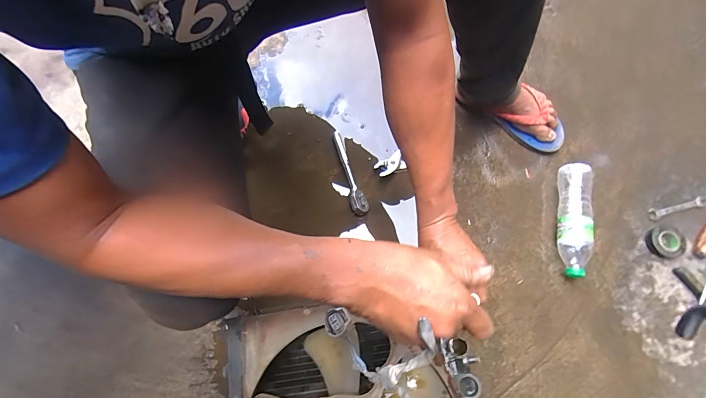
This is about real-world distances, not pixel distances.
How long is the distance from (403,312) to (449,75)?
10.17 inches

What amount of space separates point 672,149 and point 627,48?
267mm

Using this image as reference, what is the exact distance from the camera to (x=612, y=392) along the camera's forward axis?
1.984 feet

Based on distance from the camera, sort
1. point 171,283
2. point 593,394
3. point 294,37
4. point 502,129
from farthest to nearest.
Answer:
point 294,37 > point 502,129 > point 593,394 > point 171,283

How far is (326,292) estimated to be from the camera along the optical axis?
0.298 metres

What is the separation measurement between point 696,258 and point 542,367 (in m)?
0.380

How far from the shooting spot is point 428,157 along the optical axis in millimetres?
419

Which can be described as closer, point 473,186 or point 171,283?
point 171,283

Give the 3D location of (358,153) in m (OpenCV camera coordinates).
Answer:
(0.012, -0.099, 0.755)

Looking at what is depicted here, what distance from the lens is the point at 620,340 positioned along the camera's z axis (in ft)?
2.085

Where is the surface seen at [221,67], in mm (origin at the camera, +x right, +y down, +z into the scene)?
(-167, -166, 439)

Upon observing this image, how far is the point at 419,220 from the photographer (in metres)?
0.470

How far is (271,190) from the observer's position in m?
0.734

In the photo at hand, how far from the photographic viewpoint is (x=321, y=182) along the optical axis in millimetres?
737

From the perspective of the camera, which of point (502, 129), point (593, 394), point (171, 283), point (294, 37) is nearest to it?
point (171, 283)

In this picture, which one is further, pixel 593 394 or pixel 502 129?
pixel 502 129

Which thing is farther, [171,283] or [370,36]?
[370,36]

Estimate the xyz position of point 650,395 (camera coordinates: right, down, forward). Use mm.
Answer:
(518, 342, 606)

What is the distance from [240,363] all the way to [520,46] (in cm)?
65.3

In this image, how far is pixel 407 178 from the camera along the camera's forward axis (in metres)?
0.729

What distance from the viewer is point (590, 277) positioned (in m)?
0.672

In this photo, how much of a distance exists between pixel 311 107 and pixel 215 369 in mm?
571

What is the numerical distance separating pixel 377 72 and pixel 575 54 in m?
0.476
